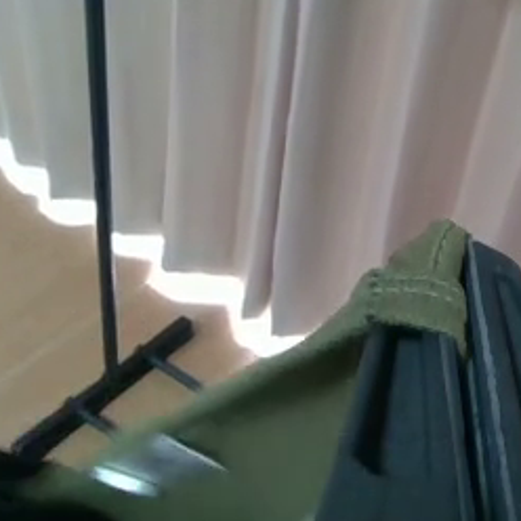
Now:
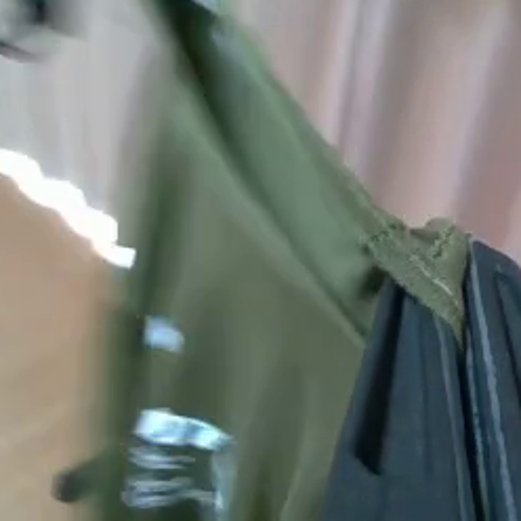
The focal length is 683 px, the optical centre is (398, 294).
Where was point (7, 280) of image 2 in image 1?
out of view
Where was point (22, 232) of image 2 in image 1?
out of view
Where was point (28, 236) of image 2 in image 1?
out of view
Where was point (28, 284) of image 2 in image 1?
out of view
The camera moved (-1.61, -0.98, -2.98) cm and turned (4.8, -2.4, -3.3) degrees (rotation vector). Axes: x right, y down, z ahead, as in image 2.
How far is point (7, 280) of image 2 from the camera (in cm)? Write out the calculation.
In image 1: out of view, so can't triangulate
Depth by eye ≈ 142.9 cm
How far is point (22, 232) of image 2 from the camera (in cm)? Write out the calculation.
In image 1: out of view, so can't triangulate
Depth by eye ≈ 153.9 cm
